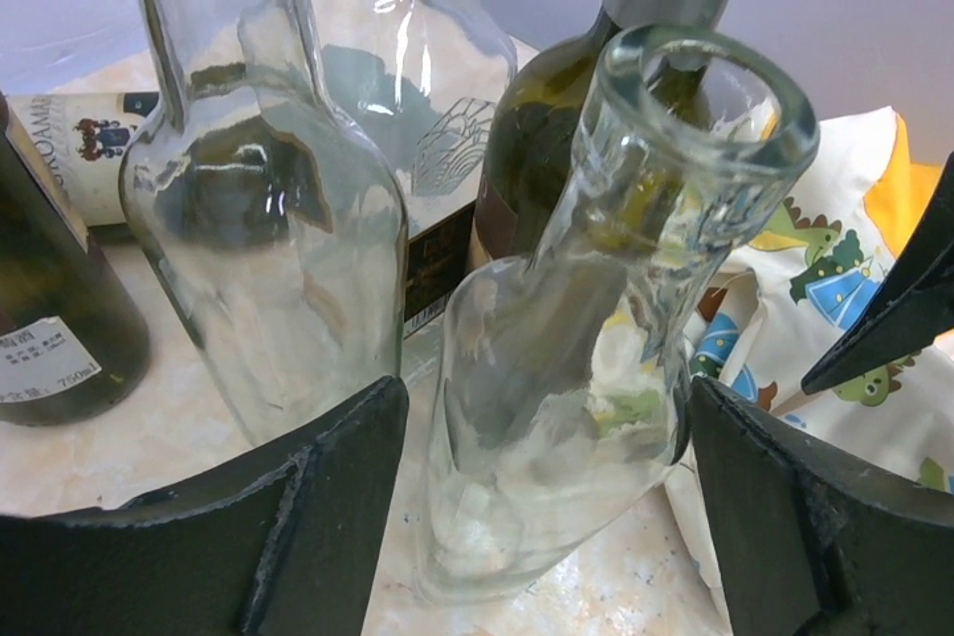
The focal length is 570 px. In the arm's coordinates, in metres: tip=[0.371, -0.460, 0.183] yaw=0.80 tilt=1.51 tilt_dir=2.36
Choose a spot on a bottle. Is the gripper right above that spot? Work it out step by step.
Bottle: pixel (62, 343)
Spot straight below the gripper: (546, 392)
Gap right in the picture: about -0.181 m
Gap up in the picture: about 0.053 m
Picture right, in the arm's axes = (cos(yaw), sin(yaw)) = (cos(0.80), sin(0.80)) = (0.697, 0.717)
Picture up, in the arm's axes = (-sin(yaw), cos(yaw)) = (-0.717, 0.697)
Move = gap right * picture right + gap up * picture up = -0.181 * (0.697, 0.717) + 0.053 * (-0.717, 0.697) = (-0.164, -0.093) m
Target = tip + move = (0.371, -0.460) + (-0.164, -0.093) = (0.207, -0.553) m
Length of the move = sqrt((-0.164)^2 + (-0.093)^2) = 0.189 m
Lined up (within 0.02 m)? 0.189 >= 0.02, so no
